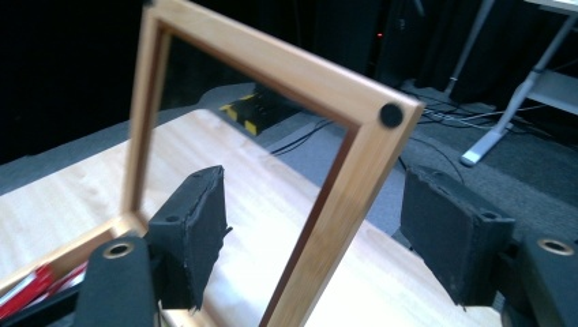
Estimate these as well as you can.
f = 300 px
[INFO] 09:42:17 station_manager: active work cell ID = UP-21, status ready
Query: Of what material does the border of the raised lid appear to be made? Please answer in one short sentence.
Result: The border of the lid appears to be made of light-coloured wood.
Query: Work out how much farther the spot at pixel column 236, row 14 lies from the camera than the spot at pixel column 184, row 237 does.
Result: Roughly 129 centimeters farther from the camera.
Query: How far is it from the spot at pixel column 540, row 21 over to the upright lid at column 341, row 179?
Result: Roughly 190 centimeters in a straight line.
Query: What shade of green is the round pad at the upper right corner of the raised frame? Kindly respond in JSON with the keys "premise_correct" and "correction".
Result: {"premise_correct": false, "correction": "The round pad is black, not green."}
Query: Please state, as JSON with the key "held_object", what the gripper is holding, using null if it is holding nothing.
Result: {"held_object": null}
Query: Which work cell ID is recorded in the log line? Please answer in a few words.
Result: Work cell UP-21
